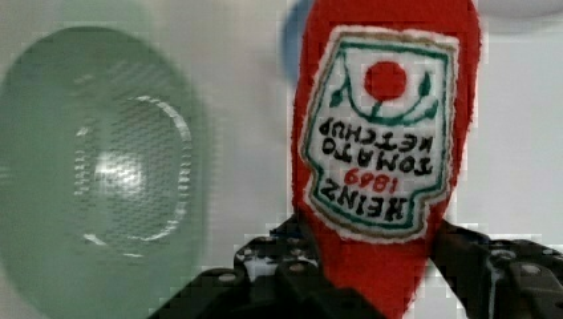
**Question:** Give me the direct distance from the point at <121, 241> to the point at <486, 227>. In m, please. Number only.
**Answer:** 0.338

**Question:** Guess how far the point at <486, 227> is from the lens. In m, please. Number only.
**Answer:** 0.383

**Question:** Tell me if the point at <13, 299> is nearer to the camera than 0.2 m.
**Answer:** No.

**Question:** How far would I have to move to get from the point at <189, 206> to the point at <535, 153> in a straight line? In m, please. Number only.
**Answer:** 0.329

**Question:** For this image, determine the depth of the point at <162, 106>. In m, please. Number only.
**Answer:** 0.383

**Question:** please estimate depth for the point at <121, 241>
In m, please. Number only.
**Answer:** 0.377

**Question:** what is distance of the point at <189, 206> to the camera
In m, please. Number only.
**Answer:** 0.380

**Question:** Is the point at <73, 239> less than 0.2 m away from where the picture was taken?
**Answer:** No.

